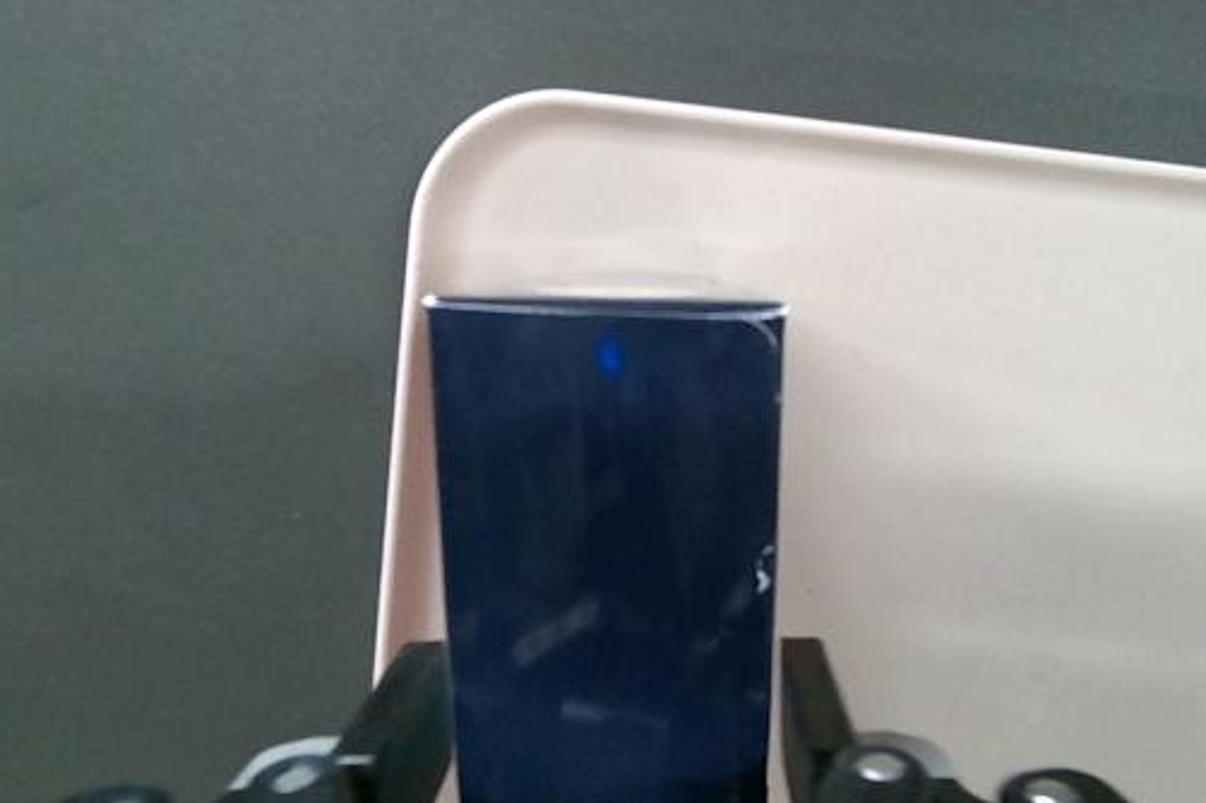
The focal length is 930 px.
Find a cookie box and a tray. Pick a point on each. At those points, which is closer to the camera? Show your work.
Cookie box: at (606, 546), depth ≈ 12.8 cm
Tray: at (1101, 496), depth ≈ 22.6 cm
Compare the depths: 12.8 < 22.6
Answer: cookie box
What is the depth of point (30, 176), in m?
0.222
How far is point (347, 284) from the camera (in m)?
0.225
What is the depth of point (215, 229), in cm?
22.3
